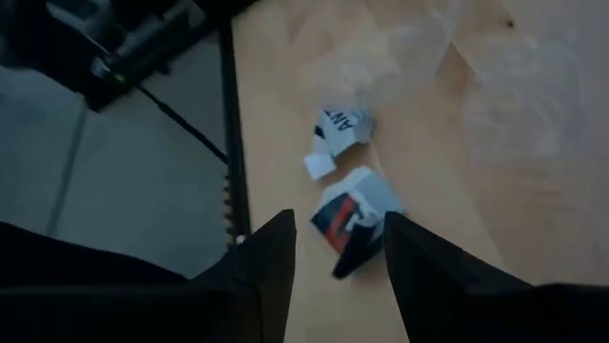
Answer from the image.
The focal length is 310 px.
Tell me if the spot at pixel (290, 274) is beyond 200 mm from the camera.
nope
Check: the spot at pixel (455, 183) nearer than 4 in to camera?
nope
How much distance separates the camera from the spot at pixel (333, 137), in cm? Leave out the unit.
23
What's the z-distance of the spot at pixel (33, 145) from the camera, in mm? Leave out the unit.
2625
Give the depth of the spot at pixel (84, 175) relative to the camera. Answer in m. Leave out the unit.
2.01
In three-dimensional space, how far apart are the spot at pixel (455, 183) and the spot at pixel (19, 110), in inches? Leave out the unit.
165
